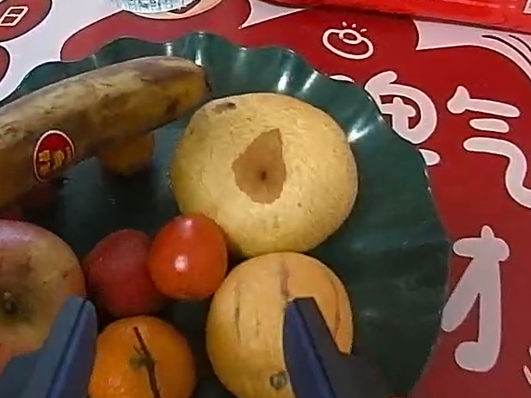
1. Suppose the small red tomato at pixel column 188, row 258 is to be moved into the banana's column of the photo. Is the needed shift toward the right?
no
2. Which sits closer to the frame's left border: the banana or the small red tomato at pixel column 188, row 258?
the banana
